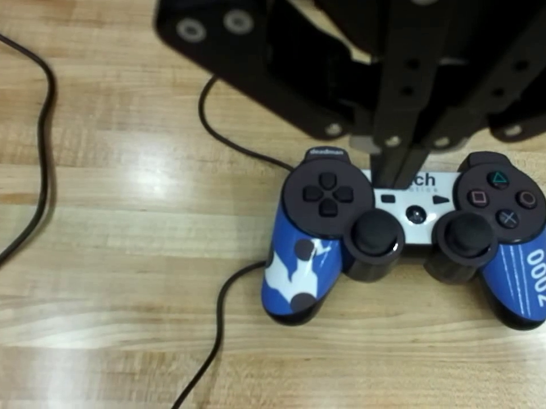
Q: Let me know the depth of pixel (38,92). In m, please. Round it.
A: Estimated at 0.23 m.
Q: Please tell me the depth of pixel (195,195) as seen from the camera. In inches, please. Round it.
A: 8 in.
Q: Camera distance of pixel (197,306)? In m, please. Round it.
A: The camera is 0.20 m from pixel (197,306).
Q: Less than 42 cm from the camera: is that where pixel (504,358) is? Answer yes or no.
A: yes
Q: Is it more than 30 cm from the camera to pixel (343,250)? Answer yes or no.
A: no
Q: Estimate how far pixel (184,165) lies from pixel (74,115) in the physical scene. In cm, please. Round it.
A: Looks like 6 cm.
